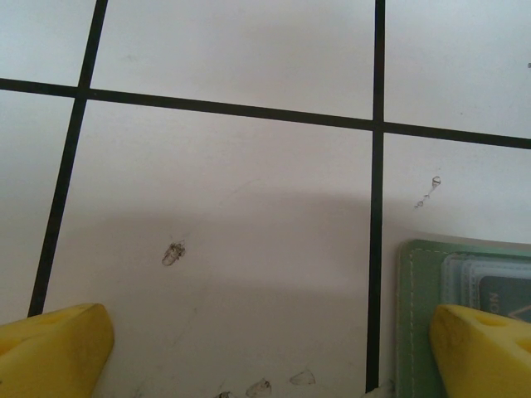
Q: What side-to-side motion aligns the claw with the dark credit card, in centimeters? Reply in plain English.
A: 7.3 centimetres right.
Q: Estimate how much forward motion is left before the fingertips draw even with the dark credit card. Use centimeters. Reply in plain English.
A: Roughly 0.8 centimetres.
